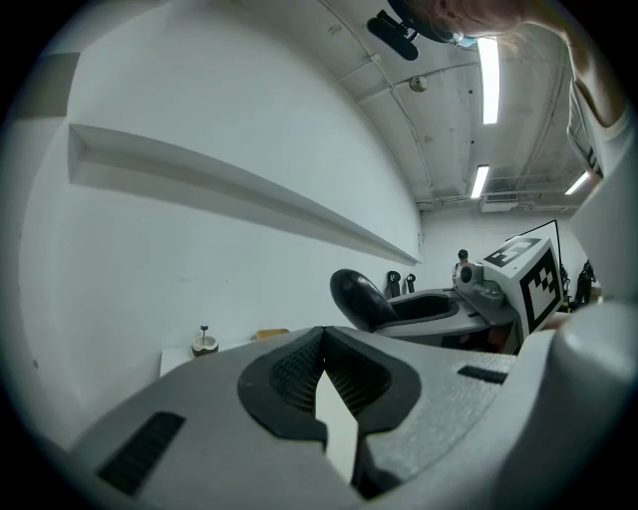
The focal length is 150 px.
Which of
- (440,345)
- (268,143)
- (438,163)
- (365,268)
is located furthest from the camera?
(438,163)

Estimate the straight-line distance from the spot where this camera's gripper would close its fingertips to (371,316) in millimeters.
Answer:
47

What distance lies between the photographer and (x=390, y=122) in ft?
5.322

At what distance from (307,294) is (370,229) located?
0.811 m

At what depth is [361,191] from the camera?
1.241 metres

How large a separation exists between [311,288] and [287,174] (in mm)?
698

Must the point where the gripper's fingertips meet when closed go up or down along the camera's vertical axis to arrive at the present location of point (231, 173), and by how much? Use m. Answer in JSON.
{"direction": "up", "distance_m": 0.389}

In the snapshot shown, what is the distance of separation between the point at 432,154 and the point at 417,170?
1.454 feet

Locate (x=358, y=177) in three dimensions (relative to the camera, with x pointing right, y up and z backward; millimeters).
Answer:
(325, 663, -1218)

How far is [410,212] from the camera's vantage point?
2898mm

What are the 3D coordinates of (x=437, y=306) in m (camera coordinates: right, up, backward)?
(0.137, -0.063, -0.147)

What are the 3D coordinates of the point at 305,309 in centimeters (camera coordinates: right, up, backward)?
(-10.2, -36.7, -93.9)

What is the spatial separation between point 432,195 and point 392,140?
2.194 m

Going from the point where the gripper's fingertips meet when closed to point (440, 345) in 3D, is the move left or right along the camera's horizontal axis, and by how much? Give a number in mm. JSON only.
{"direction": "right", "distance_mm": 89}

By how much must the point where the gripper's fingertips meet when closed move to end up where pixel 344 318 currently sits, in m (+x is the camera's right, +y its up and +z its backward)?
(0.197, -0.526, -1.152)

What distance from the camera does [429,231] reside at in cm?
409.8

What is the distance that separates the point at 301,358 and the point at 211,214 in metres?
0.714

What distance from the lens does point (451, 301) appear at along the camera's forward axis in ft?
0.434

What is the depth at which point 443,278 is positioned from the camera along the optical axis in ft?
12.208

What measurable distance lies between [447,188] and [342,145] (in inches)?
150.28

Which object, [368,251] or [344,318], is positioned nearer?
[344,318]

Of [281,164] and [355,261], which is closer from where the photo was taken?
[281,164]

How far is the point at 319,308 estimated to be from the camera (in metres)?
1.035

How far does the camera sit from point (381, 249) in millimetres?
1895

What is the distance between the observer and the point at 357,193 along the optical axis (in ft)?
3.883

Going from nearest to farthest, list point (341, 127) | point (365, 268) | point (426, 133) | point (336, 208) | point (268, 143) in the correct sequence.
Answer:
point (268, 143), point (336, 208), point (341, 127), point (365, 268), point (426, 133)

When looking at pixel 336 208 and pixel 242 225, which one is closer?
pixel 242 225
